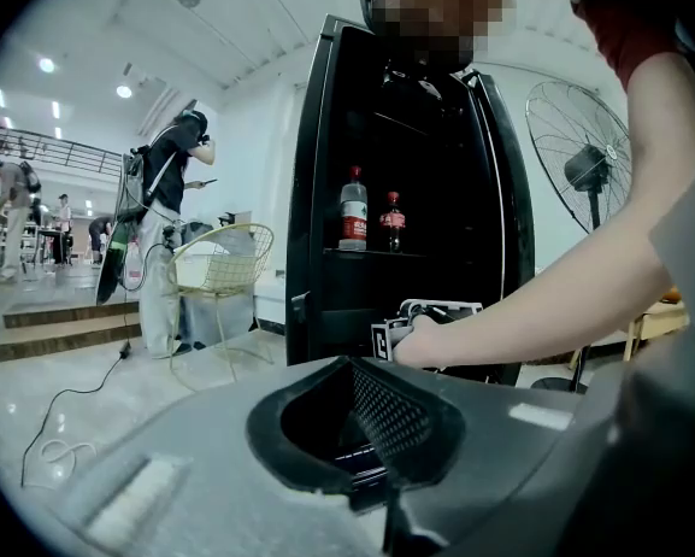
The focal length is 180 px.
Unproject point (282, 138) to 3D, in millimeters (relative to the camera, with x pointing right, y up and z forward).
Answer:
(-634, 1357, 1422)

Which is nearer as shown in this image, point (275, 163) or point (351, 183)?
point (351, 183)

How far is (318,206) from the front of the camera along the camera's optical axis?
169 millimetres

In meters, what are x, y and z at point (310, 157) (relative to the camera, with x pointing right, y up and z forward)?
(-0.039, 0.125, 0.164)

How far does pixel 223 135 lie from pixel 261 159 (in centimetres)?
97.6

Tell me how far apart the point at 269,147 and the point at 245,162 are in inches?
11.59

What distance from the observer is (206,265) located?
1.952ft

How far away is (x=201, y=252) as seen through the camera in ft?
1.969

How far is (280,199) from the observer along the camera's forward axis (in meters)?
1.503

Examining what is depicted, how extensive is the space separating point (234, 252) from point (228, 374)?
0.797 m

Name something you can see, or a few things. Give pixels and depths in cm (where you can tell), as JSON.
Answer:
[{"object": "standing fan", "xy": [584, 163]}, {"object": "black fridge", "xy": [416, 182], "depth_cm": 40.8}, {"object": "wire chair", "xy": [219, 273]}, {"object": "standing person", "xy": [170, 207]}]

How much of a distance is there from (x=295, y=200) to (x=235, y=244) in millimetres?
1262

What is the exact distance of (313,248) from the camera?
0.569 ft

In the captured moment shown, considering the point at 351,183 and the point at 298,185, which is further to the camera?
the point at 351,183

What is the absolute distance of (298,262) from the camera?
175 millimetres

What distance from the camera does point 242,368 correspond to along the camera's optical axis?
844 millimetres

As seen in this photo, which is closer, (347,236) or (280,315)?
(347,236)

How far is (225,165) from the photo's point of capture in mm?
1501
